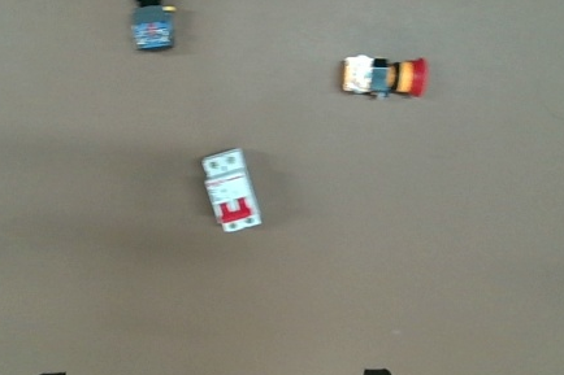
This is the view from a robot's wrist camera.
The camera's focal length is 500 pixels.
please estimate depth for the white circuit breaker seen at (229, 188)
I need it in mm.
475 millimeters
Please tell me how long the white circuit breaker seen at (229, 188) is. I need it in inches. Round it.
3 inches
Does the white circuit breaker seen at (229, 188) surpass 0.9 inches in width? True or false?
True
